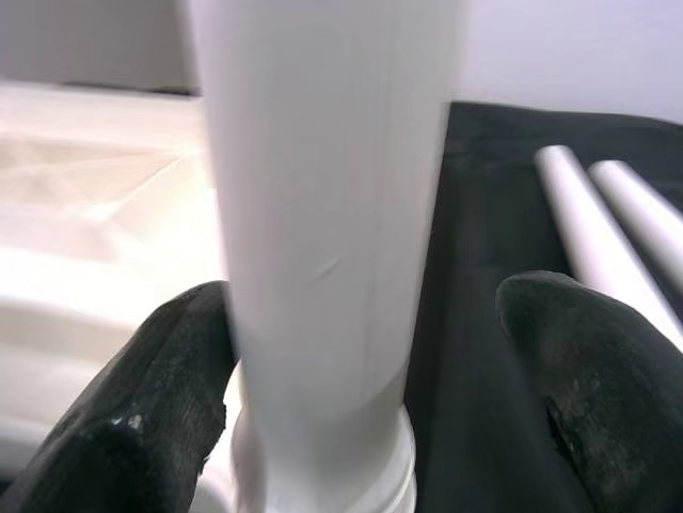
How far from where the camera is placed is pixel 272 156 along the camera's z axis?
0.197 ft

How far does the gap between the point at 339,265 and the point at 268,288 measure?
12mm

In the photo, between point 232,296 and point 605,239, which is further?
point 605,239

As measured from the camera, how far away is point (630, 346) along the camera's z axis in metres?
0.065

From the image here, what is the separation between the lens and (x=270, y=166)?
0.199 feet

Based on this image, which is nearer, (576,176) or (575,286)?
(575,286)

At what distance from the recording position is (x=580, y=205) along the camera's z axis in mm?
259

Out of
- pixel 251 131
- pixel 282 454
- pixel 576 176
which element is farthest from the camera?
pixel 576 176

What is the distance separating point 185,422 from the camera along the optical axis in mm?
66

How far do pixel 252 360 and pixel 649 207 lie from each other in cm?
27.9

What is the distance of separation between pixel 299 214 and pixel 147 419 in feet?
0.117

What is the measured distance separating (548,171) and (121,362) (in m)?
0.324

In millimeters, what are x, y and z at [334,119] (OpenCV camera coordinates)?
(-1, -18, 58)

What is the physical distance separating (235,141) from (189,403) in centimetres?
4.1

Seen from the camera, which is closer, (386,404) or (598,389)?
(598,389)

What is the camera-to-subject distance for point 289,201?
0.062 m

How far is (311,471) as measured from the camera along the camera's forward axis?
0.281 ft

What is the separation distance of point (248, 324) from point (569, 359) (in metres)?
0.056

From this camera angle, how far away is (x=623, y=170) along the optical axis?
0.311 metres

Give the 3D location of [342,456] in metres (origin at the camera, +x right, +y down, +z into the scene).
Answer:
(0.000, 0.041, 0.086)

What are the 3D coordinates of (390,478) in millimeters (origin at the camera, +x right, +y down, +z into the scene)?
(11, 51, 96)

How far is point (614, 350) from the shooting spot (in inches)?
2.60

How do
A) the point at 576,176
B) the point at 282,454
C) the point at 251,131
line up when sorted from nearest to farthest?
the point at 251,131
the point at 282,454
the point at 576,176
